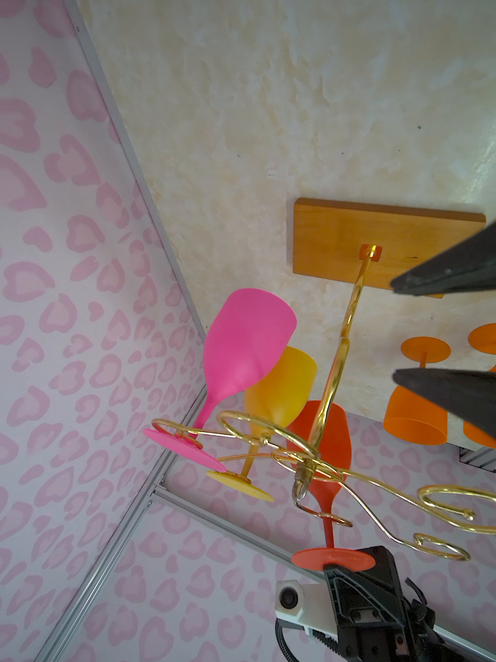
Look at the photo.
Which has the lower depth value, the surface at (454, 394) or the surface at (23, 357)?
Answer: The surface at (454, 394).
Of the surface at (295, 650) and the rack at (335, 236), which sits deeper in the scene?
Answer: The surface at (295, 650).
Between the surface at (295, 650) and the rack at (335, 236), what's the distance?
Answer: About 33.1 in.
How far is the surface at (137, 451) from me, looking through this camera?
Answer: About 28.6 in.
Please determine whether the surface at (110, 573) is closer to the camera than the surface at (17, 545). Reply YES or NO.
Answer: NO.
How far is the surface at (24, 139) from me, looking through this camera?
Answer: About 13.8 in.
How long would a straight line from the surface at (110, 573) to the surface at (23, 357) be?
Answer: About 24.7 in.
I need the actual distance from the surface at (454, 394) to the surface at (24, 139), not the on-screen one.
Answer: About 19.2 in.
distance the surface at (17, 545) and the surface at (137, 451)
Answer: About 10.6 in.
